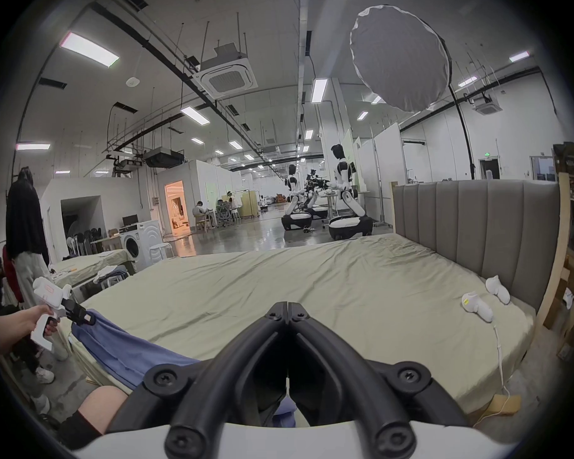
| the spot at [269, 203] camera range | 8.2 m |
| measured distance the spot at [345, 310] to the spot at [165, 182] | 9.2 m |
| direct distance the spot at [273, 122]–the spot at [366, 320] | 9.4 m |
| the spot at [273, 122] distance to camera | 7.9 m |
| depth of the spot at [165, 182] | 7.0 m |
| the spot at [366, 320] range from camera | 0.4 m |
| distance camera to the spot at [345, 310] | 0.5 m |
